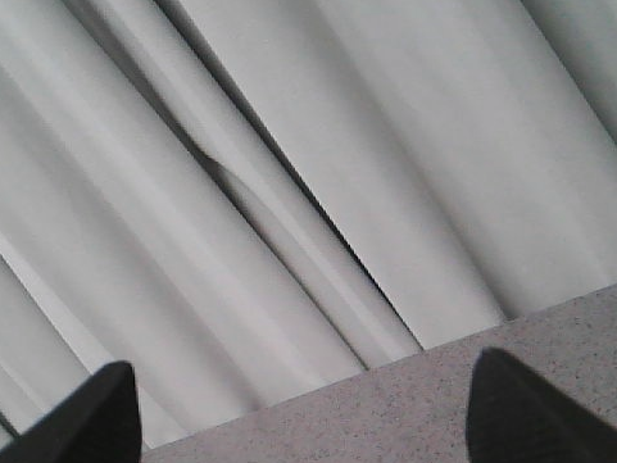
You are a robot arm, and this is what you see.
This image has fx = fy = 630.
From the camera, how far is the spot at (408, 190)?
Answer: I'd estimate 0.628m.
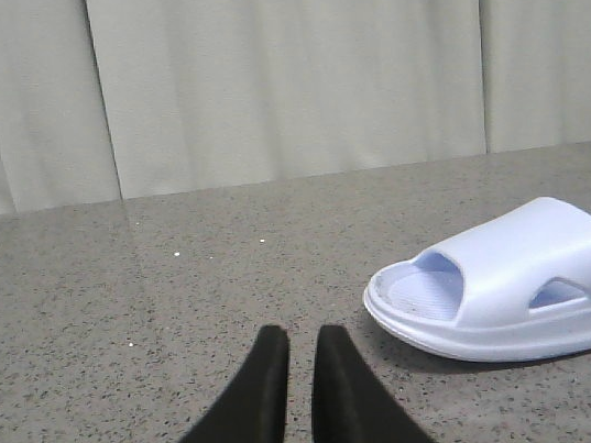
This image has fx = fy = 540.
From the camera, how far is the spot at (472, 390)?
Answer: I'd estimate 0.260m.
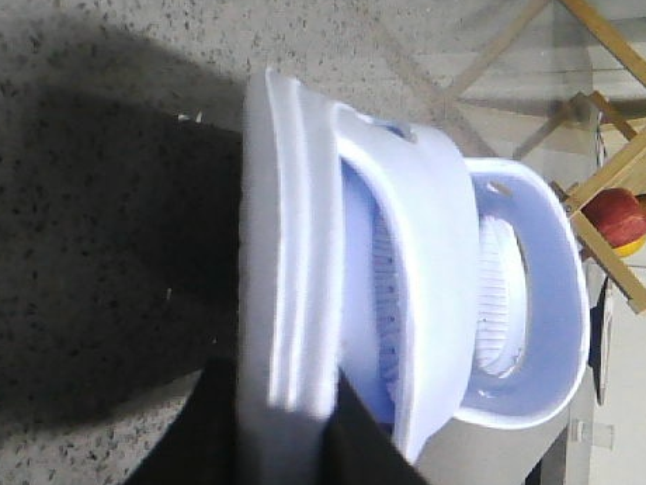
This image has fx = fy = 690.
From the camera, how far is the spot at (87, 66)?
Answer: I'd estimate 0.167m.
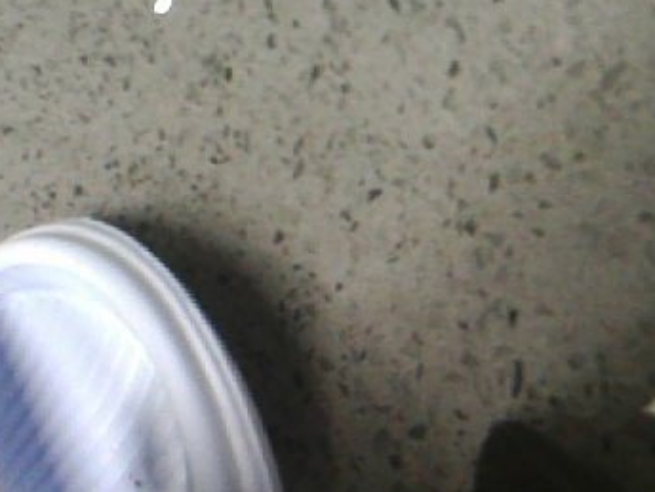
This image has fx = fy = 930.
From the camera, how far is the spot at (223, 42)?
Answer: I'd estimate 0.178m.
